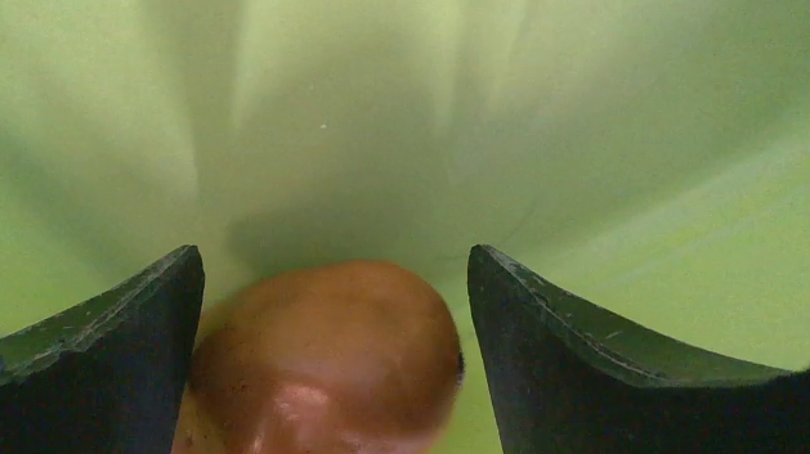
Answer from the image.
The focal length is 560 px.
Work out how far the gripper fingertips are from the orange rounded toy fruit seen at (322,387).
38 millimetres.
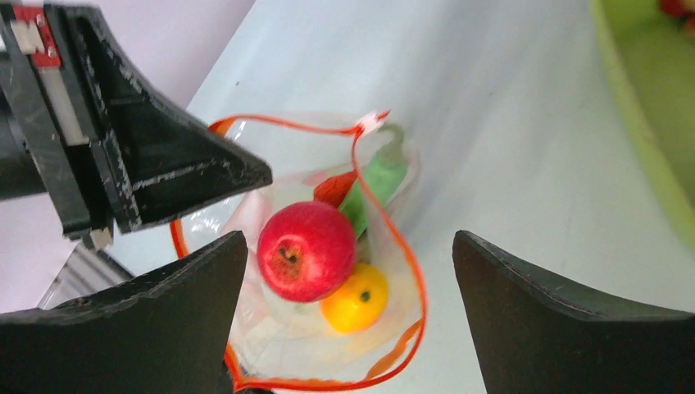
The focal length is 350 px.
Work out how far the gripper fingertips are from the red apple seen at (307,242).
98 millimetres.
